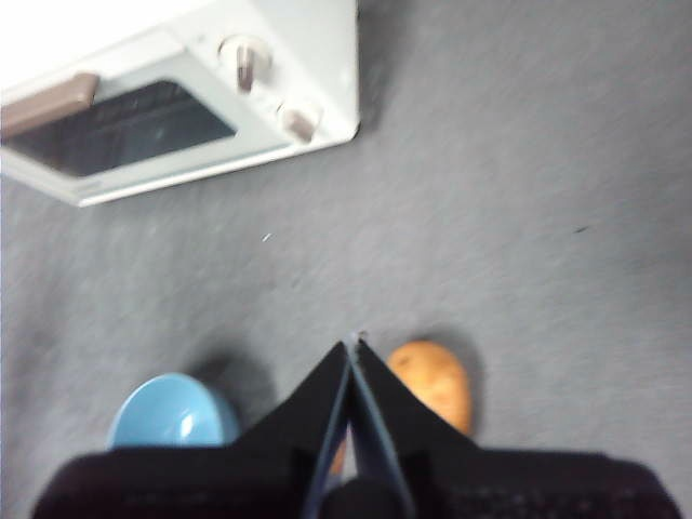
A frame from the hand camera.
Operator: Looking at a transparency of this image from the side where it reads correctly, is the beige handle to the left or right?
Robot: left
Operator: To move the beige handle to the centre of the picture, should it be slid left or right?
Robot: right
